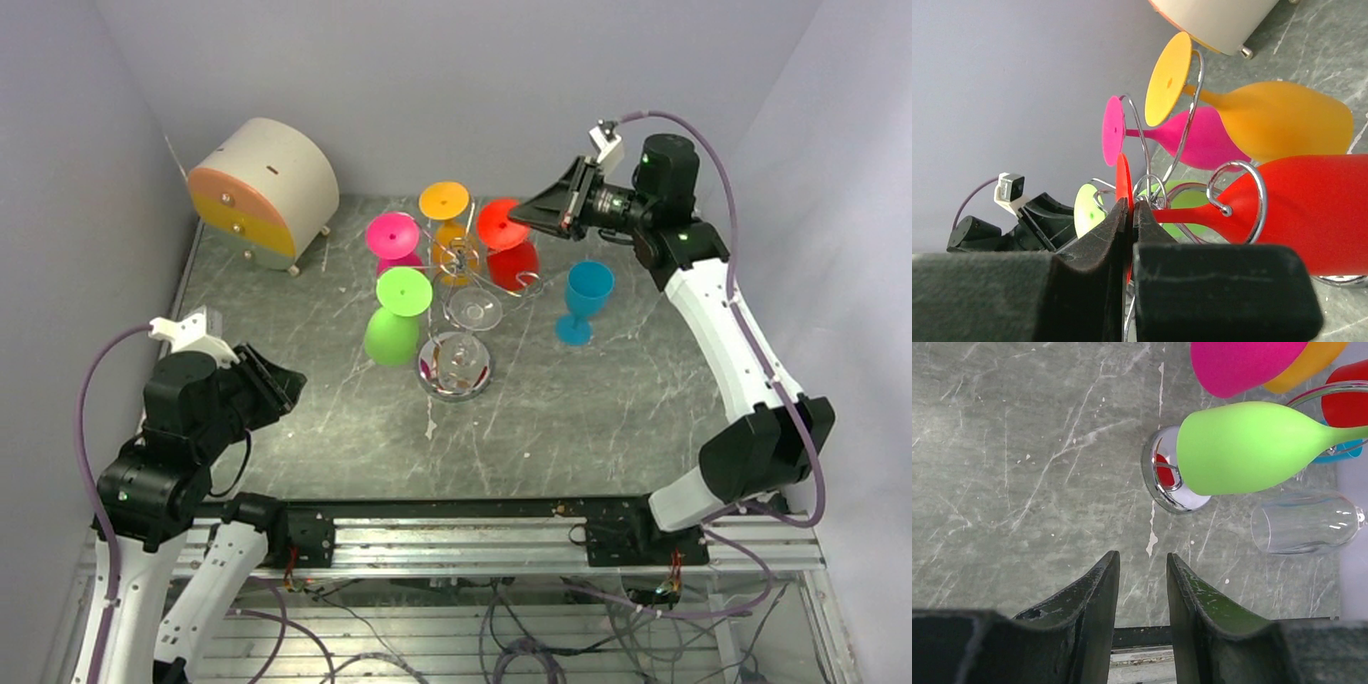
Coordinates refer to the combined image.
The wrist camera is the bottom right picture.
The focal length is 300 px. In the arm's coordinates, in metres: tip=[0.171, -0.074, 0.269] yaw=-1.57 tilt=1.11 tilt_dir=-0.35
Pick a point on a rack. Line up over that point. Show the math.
Rack: at (1158, 479)
Spot straight below the gripper: (1027, 558)
Offset right in the image: about 0.178 m
Offset up in the image: about 0.119 m
Image right, in the arm's axes = (cos(yaw), sin(yaw)) = (cos(-1.57), sin(-1.57)) = (0.001, -1.000)
Image up, in the arm's axes = (-sin(yaw), cos(yaw)) = (1.000, 0.001)
Move = offset right * image right + offset up * image up = 0.178 * (0.001, -1.000) + 0.119 * (1.000, 0.001) = (0.119, -0.178) m
New position = tip + move = (0.171, -0.074) + (0.119, -0.178) = (0.290, -0.252) m
Length of the move = sqrt(0.119^2 + (-0.178)^2) = 0.214 m
Lined up before moving (within 0.02 m)? 0.214 >= 0.02, so no
